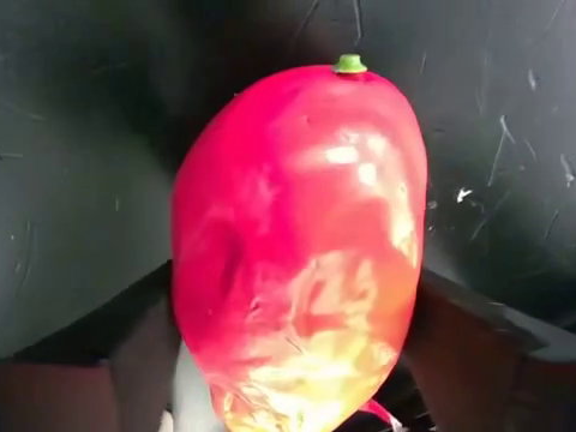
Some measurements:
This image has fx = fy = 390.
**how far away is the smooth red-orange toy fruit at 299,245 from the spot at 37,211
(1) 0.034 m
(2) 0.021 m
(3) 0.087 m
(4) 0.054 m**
(3) 0.087 m

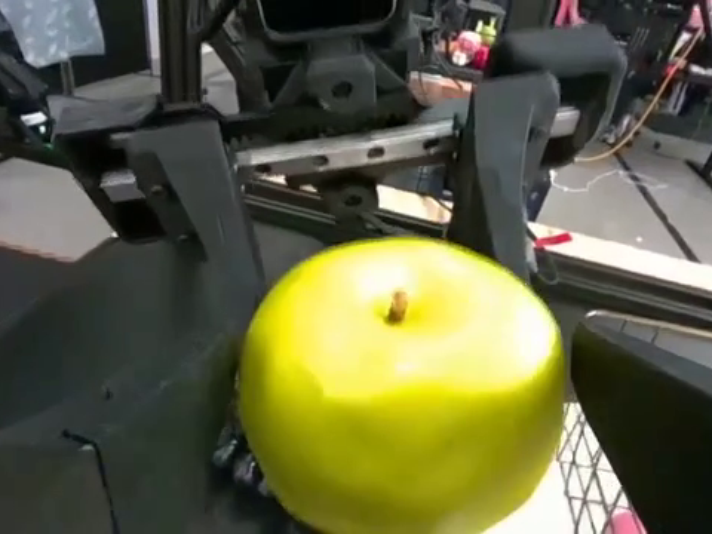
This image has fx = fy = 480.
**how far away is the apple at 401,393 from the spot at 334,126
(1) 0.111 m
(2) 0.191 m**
(1) 0.111 m

